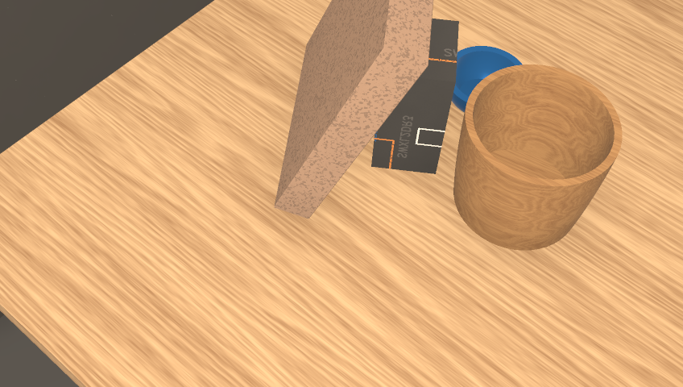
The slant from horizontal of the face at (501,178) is 90 deg.
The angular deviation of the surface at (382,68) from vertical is 0 deg.
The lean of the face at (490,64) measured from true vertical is 21 deg.
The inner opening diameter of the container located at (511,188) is 0.08 m.
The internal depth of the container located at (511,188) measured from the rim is 0.07 m.
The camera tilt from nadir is 34 deg.
